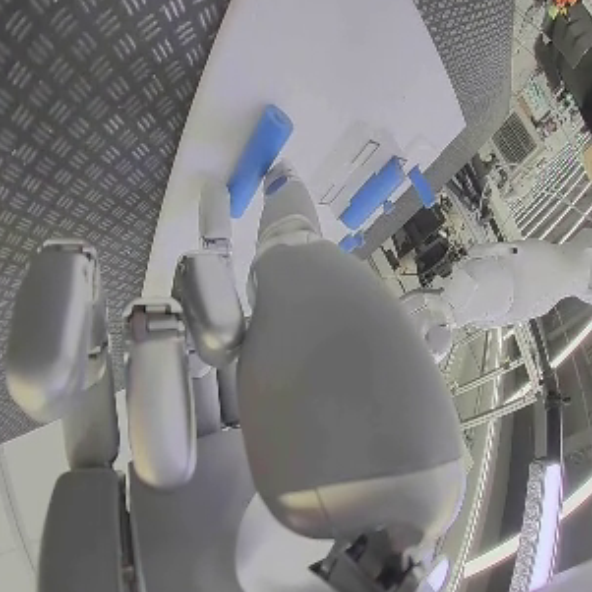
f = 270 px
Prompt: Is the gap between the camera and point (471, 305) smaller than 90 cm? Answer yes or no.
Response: Yes

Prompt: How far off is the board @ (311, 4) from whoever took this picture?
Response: Depth: 7.4 cm.

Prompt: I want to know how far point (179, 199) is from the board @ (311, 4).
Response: ~9.3 cm

